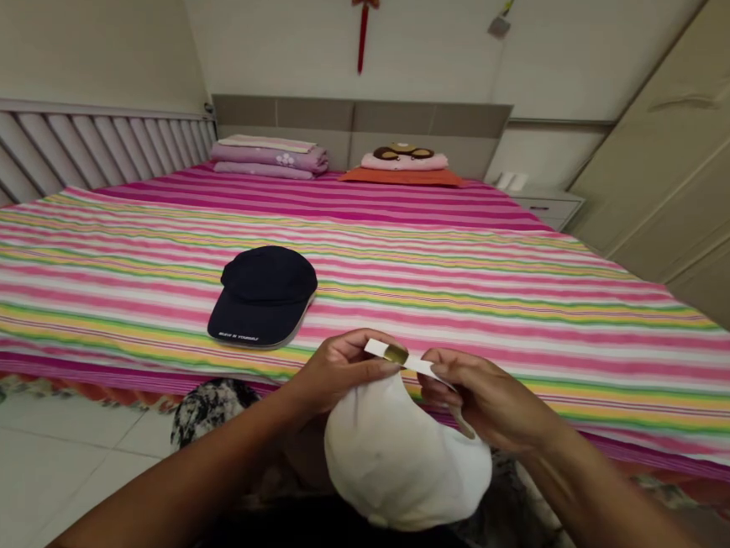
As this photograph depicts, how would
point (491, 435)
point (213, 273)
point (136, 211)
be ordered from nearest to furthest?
1. point (491, 435)
2. point (213, 273)
3. point (136, 211)

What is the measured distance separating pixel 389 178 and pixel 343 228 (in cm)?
87.2

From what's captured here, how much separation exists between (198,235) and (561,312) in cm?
96.1

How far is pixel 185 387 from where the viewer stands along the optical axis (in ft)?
1.79

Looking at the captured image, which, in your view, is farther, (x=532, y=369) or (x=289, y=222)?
(x=289, y=222)

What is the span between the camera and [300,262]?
48.3 centimetres

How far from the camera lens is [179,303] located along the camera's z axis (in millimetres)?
484

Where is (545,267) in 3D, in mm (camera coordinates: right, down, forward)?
(475, -24, 766)

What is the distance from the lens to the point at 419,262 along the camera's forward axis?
717 millimetres

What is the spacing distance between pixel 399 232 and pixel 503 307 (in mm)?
476

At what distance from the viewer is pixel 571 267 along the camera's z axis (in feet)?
2.59

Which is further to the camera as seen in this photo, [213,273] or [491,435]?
[213,273]

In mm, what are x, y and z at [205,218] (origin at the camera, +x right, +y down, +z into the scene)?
(-571, -264, 888)

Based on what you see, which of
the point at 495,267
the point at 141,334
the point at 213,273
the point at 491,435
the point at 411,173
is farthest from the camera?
the point at 411,173

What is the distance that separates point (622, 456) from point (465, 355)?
0.60m

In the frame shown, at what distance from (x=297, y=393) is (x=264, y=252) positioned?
328 millimetres

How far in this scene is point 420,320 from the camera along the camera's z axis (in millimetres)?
526

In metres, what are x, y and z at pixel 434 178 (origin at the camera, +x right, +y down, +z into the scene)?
(0.390, -0.733, 1.586)

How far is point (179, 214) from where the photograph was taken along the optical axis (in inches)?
35.79

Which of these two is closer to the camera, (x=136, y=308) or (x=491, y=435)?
(x=491, y=435)

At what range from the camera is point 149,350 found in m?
0.43

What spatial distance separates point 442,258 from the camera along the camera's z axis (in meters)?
0.75

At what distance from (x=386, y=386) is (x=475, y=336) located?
1.092 feet
